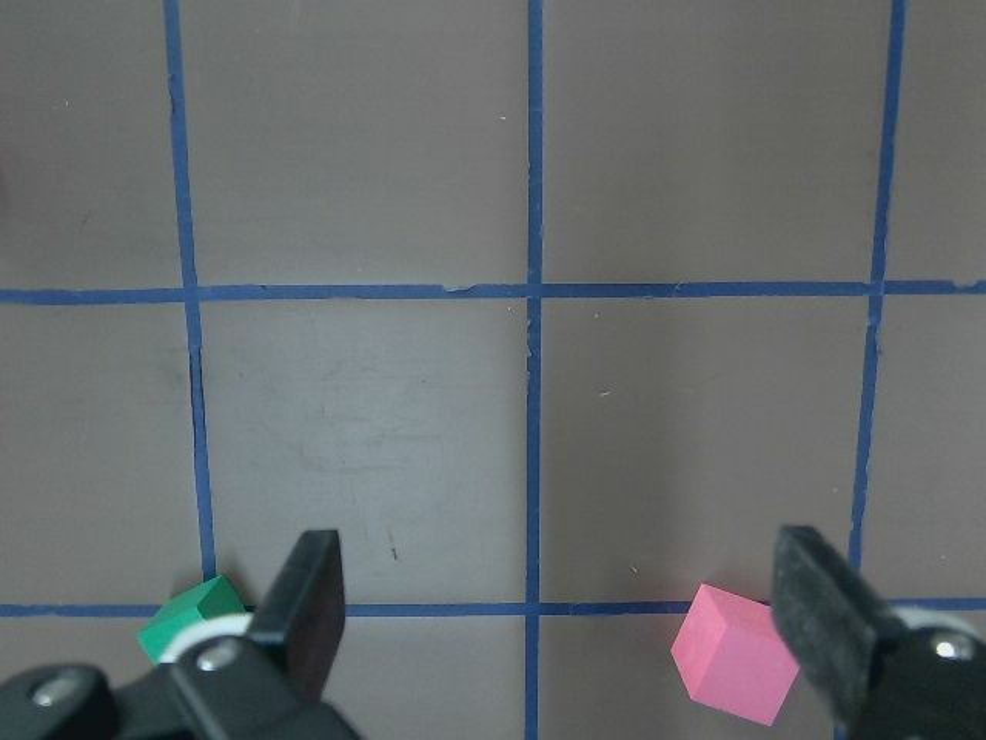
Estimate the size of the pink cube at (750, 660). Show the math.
Actual size ≈ 8.2 cm
Opposite edges: (678, 634), (794, 676)
Apparent size = √((794 - 678)² + (676 - 634)²) = 123 px
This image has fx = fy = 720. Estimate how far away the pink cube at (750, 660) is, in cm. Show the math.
Distance from the camera = focal length × actual size / apparent size = 720 × 8.2 / 123 = 48.0 cm
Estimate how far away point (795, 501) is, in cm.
52.4
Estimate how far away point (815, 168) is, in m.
0.487
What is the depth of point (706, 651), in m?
0.485
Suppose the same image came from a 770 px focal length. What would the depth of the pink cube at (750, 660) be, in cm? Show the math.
Distance from the camera = focal length × actual size / apparent size = 770 × 8.2 / 123 = 51.3 cm
